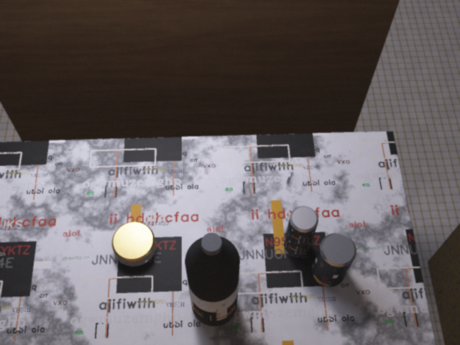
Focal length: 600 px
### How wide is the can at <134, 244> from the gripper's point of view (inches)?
I'd estimate 3.2 in.

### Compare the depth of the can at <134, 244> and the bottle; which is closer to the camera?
The bottle is in front.

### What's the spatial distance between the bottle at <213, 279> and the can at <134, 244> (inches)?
Straight line: 11.9 in.

